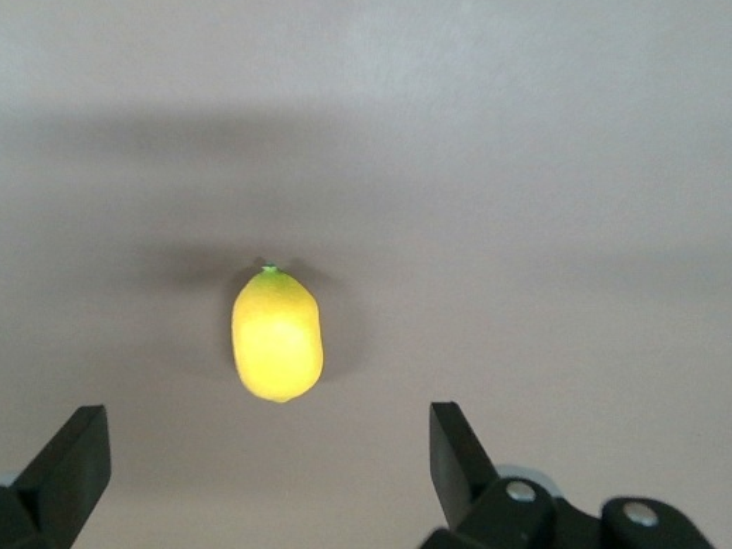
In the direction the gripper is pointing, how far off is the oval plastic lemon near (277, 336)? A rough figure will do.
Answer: 0.18m or so.
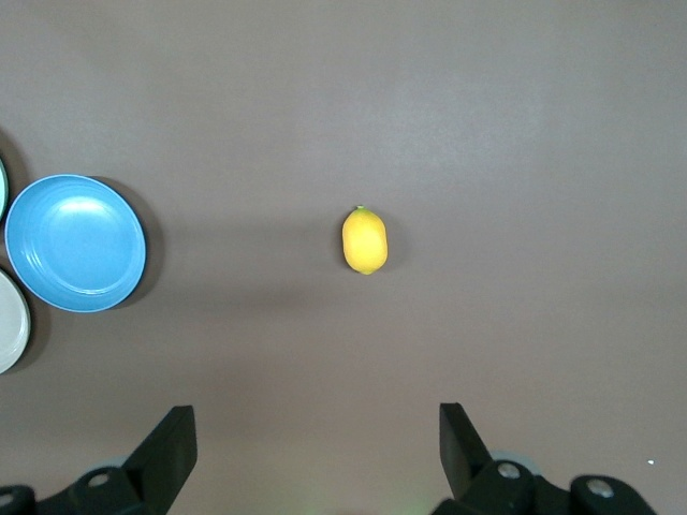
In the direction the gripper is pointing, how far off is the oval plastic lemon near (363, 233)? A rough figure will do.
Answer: 0.38m or so.
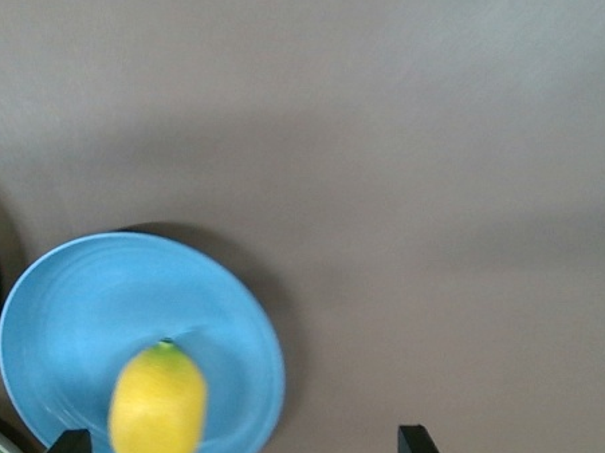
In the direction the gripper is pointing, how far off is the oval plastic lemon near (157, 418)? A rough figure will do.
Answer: 0.15m or so.
